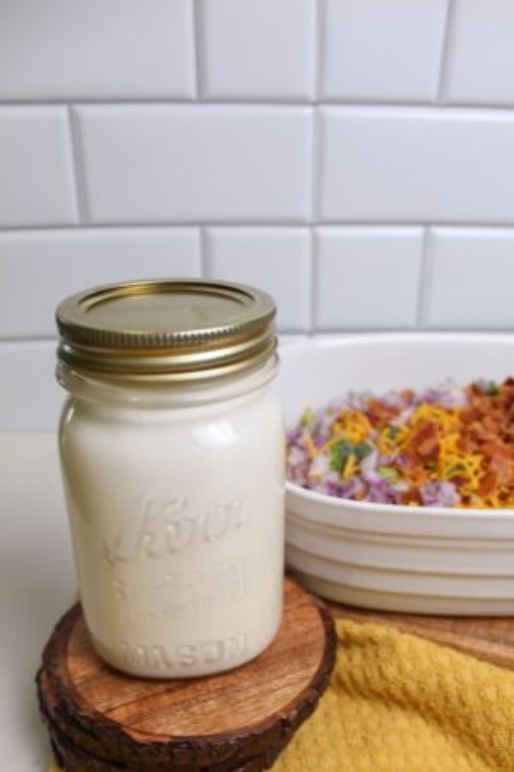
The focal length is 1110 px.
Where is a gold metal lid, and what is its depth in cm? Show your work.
Pixel: (167, 330)
Endpoints: (60, 331), (273, 326)
Size in pixels = √((273 - 60)² + (331 - 326)²) = 213 px
Actual size ≈ 8.8 cm
Depth = focal length · actual size / size in pixels = 1110 · 8.8 / 213 = 45.9 cm
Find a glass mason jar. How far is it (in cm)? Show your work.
Pixel: (173, 472)
Endpoints: (163, 280), (187, 675)
Size in pixels = √((187 - 163)² + (675 - 280)²) = 396 px
Actual size ≈ 17.0 cm
Depth = focal length · actual size / size in pixels = 1110 · 17.0 / 396 = 47.7 cm
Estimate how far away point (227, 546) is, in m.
0.488
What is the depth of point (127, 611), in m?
0.495
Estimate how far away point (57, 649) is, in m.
0.524
